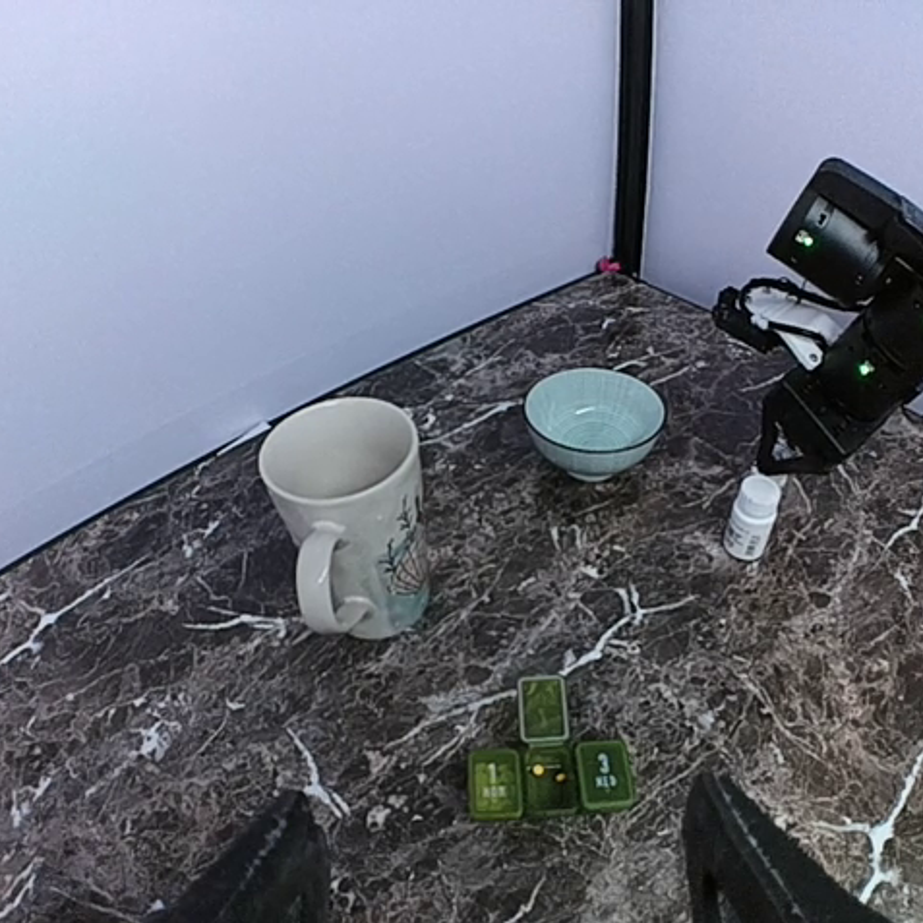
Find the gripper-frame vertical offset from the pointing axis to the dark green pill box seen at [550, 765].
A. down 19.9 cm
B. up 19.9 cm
A
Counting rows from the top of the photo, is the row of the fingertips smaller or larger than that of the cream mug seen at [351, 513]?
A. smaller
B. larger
B
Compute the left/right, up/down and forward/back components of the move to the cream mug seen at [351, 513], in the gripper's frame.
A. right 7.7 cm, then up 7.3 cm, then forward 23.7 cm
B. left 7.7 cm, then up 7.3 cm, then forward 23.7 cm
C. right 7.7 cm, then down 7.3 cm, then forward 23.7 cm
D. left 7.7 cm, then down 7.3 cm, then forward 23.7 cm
D
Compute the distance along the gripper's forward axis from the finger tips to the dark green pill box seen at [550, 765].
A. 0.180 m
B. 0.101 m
A
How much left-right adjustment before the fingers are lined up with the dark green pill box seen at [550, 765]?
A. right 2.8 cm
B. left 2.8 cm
A
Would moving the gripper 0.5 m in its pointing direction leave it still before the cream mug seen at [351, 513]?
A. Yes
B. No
B
